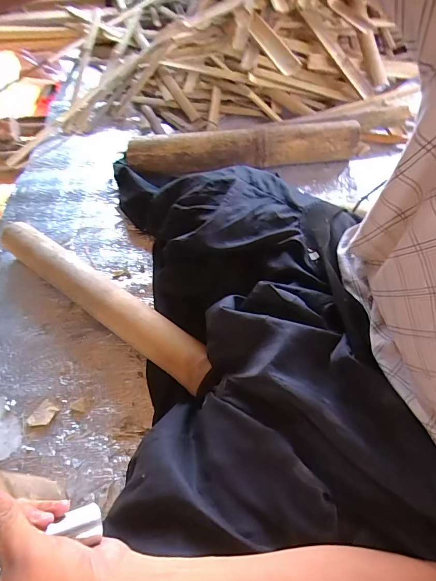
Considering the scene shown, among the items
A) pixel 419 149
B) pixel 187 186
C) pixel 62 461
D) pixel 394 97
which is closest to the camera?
pixel 419 149

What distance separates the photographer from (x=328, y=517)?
0.326 m

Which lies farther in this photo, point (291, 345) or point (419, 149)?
point (291, 345)

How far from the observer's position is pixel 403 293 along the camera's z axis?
0.306 meters

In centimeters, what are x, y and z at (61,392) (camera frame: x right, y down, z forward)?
(-25.3, 16.5, 58.3)

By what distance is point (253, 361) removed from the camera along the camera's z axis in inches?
16.19

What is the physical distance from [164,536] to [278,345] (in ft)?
0.708

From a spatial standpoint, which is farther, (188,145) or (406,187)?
(188,145)

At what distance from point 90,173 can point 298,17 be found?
68.3cm

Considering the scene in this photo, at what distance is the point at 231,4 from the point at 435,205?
3.020 ft

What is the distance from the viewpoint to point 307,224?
21.74 inches

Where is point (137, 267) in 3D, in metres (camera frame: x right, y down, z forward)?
(-0.162, -0.047, 0.728)

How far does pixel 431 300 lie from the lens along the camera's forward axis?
0.907ft

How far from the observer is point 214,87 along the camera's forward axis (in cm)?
102.0

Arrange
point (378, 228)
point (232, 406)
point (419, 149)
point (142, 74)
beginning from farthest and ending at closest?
point (142, 74)
point (232, 406)
point (378, 228)
point (419, 149)

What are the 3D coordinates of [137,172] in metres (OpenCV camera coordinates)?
(-0.181, -0.266, 0.810)

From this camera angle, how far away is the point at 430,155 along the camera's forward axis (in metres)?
0.241

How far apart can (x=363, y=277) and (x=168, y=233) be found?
0.331 meters

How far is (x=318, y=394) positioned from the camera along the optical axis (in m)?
0.370

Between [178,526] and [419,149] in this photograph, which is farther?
[178,526]

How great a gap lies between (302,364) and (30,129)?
106.0 centimetres

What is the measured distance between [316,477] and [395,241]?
0.231 meters

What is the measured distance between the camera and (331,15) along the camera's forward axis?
100.3cm
